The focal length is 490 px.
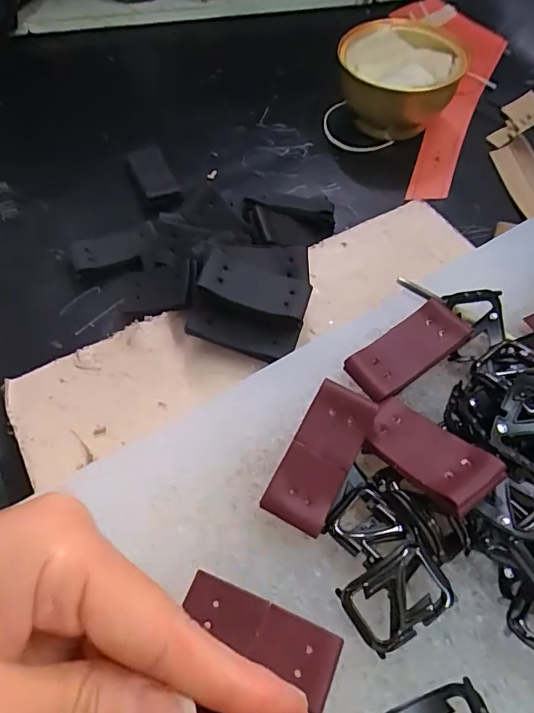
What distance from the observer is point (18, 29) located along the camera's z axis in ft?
1.644

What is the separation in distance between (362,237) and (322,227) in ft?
0.091

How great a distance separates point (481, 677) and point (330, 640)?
0.057 meters

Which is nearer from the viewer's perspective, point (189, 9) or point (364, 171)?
point (364, 171)

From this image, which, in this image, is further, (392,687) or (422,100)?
(422,100)

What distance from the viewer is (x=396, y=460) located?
207 mm

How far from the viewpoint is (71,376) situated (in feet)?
0.903

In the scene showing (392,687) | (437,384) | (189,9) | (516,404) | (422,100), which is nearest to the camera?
(392,687)

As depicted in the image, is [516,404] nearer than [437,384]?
Yes

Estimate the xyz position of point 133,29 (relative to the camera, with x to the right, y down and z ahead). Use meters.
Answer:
(-0.143, -0.349, 0.526)

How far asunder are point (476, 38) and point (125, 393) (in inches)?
19.94

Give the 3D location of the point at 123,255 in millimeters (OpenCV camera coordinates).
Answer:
(-101, -71, 346)

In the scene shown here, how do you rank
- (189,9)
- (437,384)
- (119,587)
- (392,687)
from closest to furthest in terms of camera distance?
(119,587)
(392,687)
(437,384)
(189,9)

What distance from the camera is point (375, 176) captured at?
40.7cm

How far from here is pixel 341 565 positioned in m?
0.204

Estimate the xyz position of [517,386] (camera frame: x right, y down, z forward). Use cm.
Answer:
(11.0, 1.3, 21.7)

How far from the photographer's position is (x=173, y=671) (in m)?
0.117

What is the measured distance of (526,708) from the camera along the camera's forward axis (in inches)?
7.02

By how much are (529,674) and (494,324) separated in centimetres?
15.5

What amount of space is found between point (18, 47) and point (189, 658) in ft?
2.043

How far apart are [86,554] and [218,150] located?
0.372 m

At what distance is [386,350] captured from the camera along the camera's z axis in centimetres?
24.8

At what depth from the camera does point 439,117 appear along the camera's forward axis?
0.425 metres
